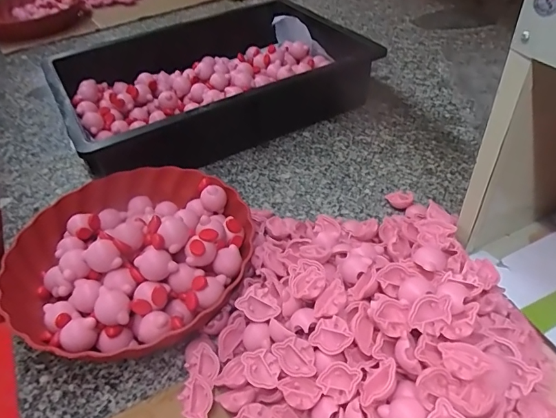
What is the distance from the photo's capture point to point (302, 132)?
644 millimetres

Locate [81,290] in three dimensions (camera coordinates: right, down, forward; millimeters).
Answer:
(-176, 73, 396)

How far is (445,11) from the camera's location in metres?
0.942

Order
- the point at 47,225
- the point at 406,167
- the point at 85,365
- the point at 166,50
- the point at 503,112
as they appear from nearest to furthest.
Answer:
the point at 503,112 → the point at 85,365 → the point at 47,225 → the point at 406,167 → the point at 166,50

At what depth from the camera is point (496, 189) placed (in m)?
0.381

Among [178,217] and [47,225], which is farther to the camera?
[47,225]

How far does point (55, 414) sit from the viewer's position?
0.367 m

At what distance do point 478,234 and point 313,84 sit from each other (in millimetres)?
315

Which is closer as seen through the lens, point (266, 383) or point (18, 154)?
point (266, 383)

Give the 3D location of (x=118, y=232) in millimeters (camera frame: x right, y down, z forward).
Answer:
(-150, 22, 414)

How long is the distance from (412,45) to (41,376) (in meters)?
0.783

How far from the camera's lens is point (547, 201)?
1.588 ft

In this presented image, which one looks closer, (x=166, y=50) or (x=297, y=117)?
(x=297, y=117)

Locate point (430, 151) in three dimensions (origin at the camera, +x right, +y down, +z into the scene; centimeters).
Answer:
(20.7, -7.9, 59.4)

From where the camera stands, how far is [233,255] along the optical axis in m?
0.417

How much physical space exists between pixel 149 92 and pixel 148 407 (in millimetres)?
460

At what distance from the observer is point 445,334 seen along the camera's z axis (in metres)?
0.325

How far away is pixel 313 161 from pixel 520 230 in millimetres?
262

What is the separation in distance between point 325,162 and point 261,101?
11.7 centimetres

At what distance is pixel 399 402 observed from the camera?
1.008ft

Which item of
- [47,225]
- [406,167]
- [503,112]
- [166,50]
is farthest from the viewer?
[166,50]

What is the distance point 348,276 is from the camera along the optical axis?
1.252 feet

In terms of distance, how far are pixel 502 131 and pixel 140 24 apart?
0.850m
